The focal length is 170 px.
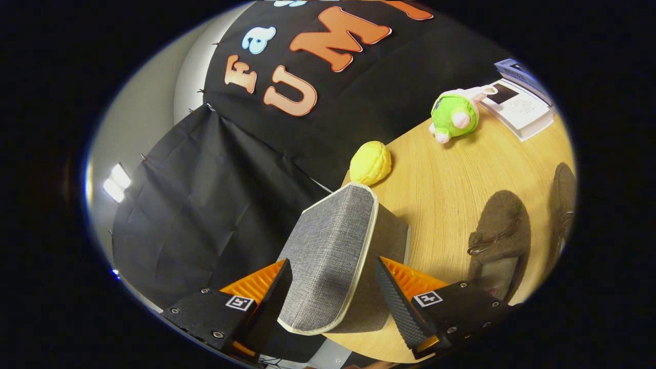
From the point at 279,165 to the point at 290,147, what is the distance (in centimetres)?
15.2

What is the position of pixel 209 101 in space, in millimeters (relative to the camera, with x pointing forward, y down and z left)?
(960, -903, 1084)

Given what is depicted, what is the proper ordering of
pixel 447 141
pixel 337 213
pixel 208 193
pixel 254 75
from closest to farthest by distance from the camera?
pixel 337 213 → pixel 447 141 → pixel 254 75 → pixel 208 193

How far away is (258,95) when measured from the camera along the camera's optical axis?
0.78 metres

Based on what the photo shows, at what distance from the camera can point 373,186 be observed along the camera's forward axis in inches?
22.19

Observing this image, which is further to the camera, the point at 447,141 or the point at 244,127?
the point at 244,127

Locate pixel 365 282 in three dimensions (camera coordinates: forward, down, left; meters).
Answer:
(0.190, 0.138, -0.043)

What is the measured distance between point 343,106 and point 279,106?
1.259ft

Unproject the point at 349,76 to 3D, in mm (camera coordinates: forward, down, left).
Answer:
(535, -545, -69)

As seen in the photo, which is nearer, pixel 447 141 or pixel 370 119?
pixel 447 141

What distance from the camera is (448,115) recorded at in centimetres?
26.3

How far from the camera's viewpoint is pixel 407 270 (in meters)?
0.11

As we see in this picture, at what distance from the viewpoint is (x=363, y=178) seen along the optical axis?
0.52m

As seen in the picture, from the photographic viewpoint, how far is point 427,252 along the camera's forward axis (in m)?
0.24

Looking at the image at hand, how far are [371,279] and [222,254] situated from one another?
3.122ft

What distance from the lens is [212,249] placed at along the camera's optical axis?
755mm

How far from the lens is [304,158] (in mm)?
1077

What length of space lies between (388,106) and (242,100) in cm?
92.4

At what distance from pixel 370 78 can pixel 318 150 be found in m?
0.58

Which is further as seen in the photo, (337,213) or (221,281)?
(221,281)

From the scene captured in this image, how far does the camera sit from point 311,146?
971 mm

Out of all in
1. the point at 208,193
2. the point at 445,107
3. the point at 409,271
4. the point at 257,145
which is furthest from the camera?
the point at 257,145

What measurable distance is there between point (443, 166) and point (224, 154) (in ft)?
3.87
